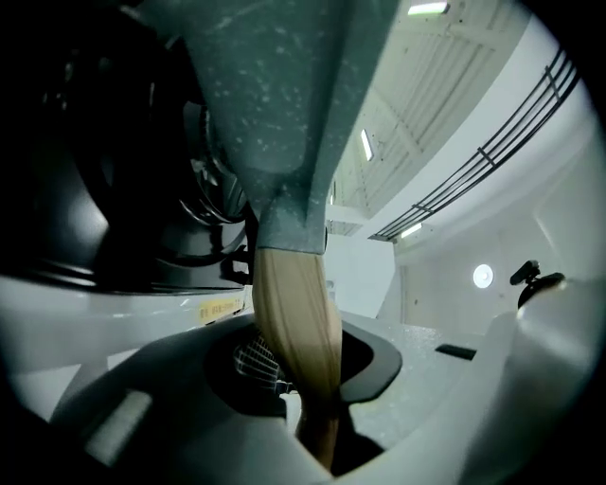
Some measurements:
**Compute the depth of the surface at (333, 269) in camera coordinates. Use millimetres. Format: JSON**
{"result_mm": 3254}

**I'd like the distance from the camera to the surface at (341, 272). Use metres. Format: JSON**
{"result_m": 3.261}

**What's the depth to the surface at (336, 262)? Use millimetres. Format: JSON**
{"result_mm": 3322}

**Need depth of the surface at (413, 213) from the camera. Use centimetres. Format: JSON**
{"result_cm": 256.2}

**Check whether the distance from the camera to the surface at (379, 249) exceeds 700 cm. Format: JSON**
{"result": false}

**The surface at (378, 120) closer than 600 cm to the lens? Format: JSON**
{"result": true}

